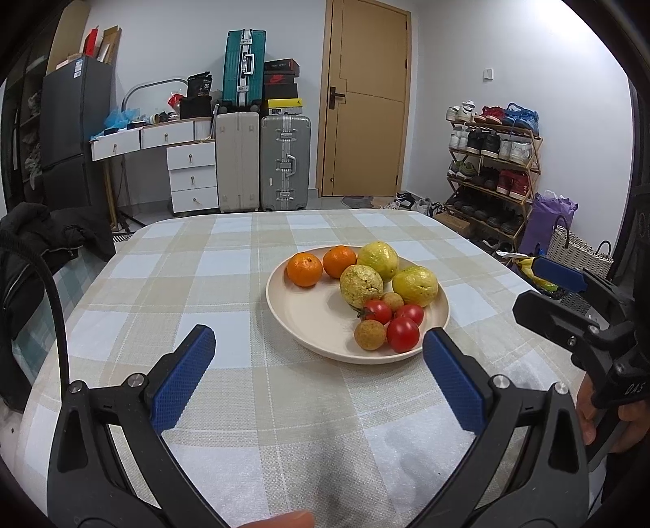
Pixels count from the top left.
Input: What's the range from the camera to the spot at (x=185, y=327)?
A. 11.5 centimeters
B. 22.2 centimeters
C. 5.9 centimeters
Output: B.
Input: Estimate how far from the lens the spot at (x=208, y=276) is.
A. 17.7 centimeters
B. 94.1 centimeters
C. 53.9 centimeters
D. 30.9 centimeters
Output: D.
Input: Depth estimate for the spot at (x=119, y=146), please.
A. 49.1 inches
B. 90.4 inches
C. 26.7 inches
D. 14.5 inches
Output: A.
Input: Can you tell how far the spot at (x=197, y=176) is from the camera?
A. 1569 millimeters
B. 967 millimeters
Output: A.
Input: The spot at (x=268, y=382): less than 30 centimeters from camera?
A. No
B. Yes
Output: B.
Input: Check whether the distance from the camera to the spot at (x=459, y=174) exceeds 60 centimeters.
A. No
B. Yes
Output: B.
